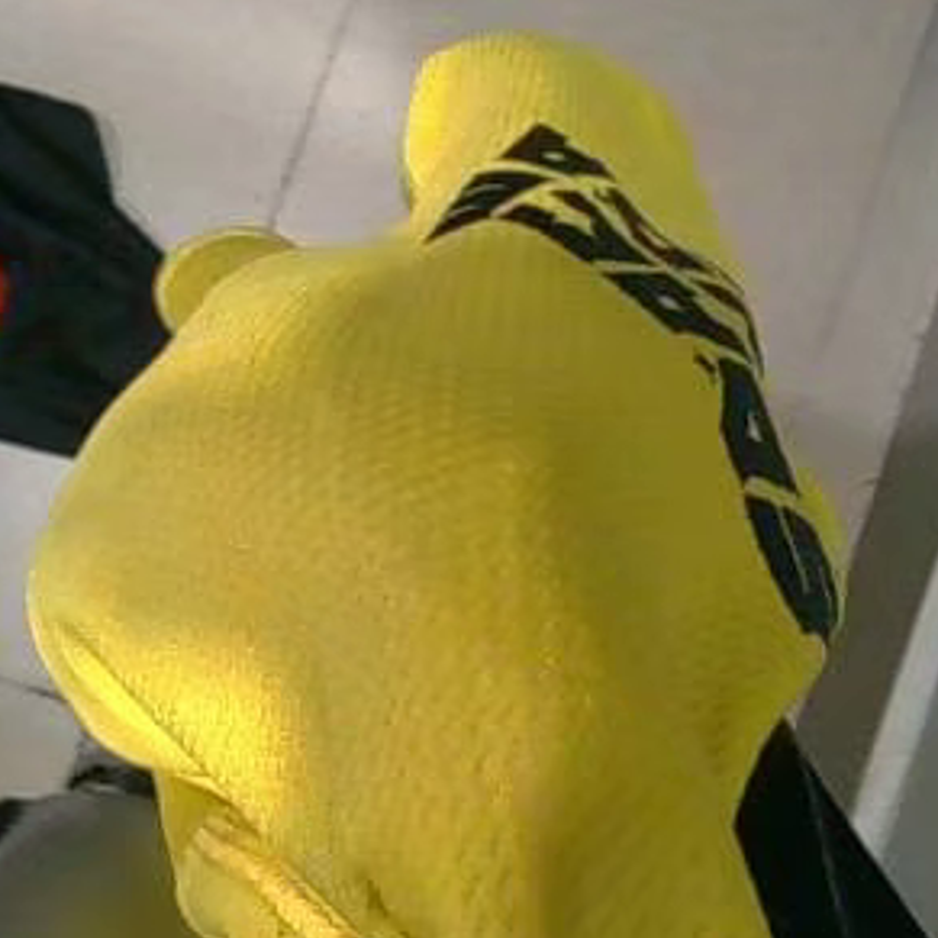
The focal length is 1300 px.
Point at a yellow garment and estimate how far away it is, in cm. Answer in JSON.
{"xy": [436, 568], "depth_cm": 6.8}
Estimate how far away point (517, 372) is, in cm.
7.9
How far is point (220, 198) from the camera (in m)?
0.634
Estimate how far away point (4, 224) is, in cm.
61.8
